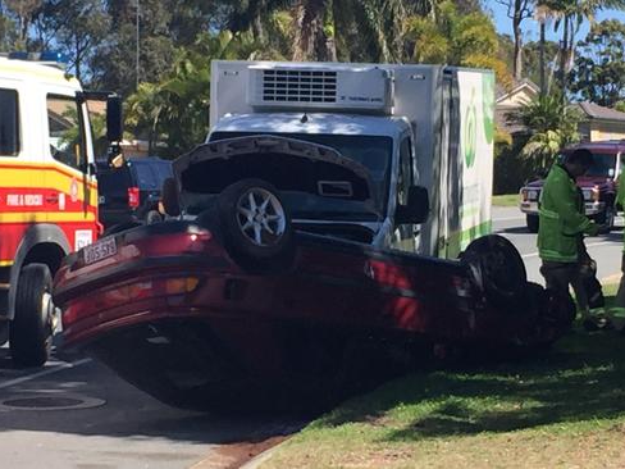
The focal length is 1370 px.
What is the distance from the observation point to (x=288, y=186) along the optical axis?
38.5 ft

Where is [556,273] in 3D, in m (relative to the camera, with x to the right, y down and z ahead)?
(2.26, 0.36, 12.66)

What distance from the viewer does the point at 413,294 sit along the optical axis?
33.2 ft

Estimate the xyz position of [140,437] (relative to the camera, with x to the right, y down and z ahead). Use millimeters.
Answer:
(-1235, 1456, 9865)

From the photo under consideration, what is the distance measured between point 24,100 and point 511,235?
20.6 m

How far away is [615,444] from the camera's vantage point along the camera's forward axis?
7691mm

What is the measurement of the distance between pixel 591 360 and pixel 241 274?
3352 millimetres

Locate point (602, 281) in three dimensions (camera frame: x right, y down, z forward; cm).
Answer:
(427, 69, 2005)

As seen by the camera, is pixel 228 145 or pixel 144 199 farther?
pixel 144 199

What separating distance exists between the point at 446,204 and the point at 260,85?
2.28 m

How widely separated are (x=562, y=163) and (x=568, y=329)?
1.74 metres

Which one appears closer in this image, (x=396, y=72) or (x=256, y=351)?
(x=256, y=351)

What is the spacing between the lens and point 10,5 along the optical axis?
248ft

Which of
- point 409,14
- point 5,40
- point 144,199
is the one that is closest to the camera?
point 144,199

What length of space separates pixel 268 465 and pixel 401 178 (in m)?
4.83

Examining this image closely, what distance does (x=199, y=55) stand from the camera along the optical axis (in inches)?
1718

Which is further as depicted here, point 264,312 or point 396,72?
point 396,72

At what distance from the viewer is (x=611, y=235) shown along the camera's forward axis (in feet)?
106

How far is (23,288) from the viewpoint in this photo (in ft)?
41.6

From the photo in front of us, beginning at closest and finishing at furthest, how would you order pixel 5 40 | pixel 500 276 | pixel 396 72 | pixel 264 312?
pixel 264 312 < pixel 500 276 < pixel 396 72 < pixel 5 40

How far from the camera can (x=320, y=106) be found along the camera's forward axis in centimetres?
1365

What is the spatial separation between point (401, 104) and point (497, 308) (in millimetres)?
3422

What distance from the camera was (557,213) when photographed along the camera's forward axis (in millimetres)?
12467
